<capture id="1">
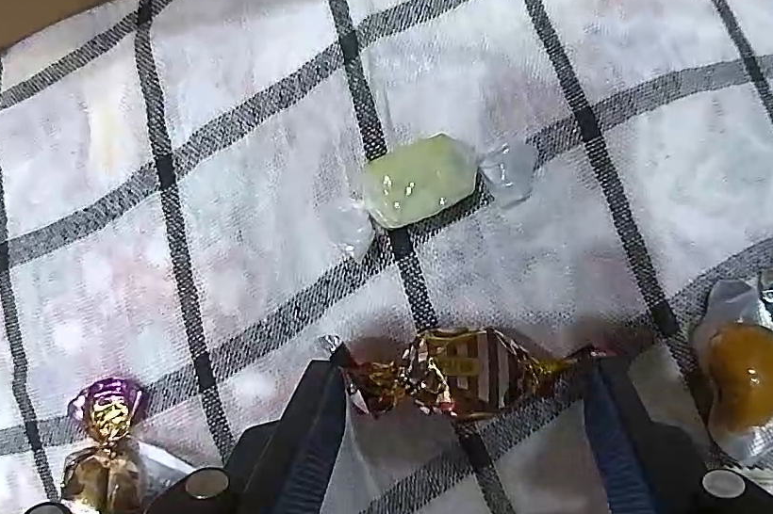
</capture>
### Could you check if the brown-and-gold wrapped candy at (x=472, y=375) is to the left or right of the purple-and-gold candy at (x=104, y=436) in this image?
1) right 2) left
1)

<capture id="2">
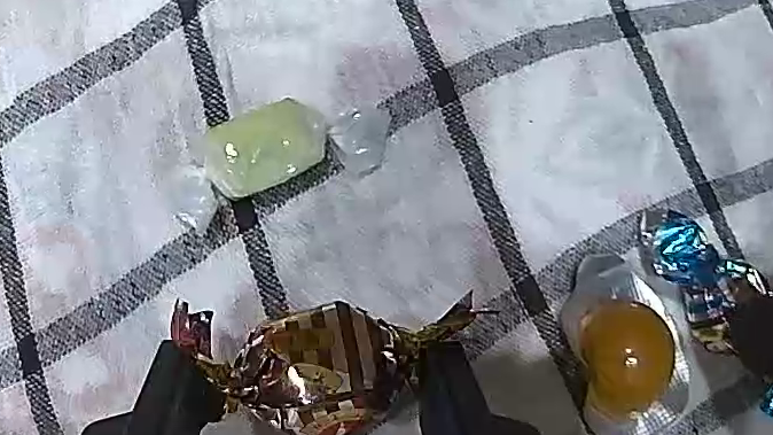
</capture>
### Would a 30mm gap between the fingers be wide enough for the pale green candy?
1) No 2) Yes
2)

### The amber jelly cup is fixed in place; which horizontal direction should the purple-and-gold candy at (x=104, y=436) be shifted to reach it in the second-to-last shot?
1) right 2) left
1)

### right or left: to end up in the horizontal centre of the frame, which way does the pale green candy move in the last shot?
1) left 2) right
2)

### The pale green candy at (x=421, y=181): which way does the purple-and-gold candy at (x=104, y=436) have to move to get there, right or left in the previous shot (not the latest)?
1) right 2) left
1)

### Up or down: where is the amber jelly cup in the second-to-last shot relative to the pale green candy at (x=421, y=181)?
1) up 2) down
2)

